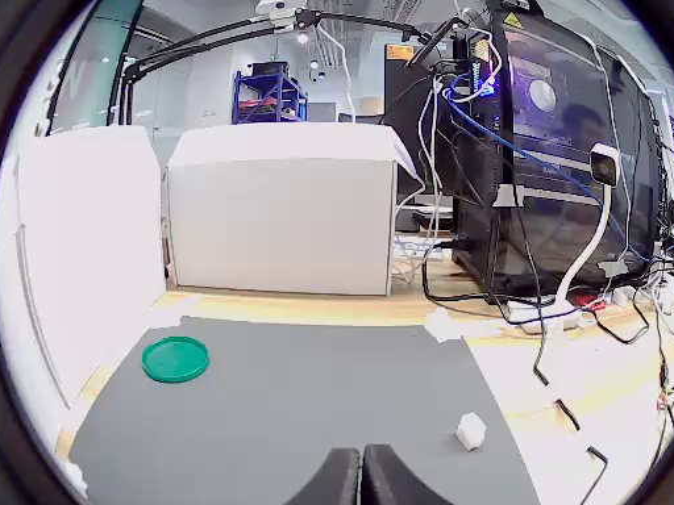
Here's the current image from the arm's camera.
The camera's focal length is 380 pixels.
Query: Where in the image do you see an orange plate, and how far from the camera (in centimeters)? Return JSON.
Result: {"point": null, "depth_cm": null}
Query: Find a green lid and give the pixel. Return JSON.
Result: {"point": [175, 358]}
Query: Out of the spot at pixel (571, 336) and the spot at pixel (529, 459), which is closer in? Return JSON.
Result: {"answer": "spot at pixel (529, 459)"}
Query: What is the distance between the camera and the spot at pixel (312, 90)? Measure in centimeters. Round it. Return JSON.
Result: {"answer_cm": 491}
